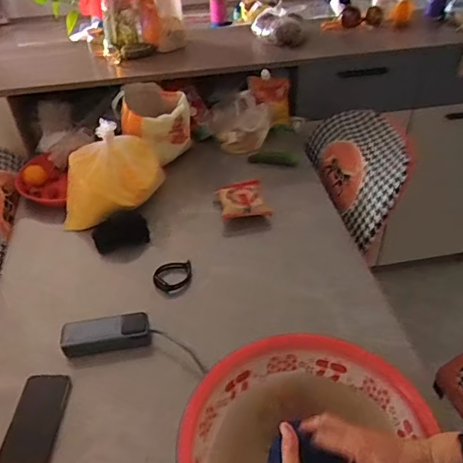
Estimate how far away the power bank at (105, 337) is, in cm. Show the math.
Endpoints: (59, 342), (150, 327)
True size ≈ 17.4 cm
Size in the image = sqrt((150 - 59)^2 + (342 - 327)^2) = 92 px
Focal length ≈ 490 px
Distance = focal length * true size / size in the image = 490 * 17.4 / 92 = 92.7 cm
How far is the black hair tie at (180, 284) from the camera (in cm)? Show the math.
Endpoints: (152, 277), (192, 277)
True size ≈ 8.5 cm
Size in the image = 192 - 152 = 40 px
Distance = focal length * true size / size in the image = 490 * 8.5 / 40 = 104.1 cm
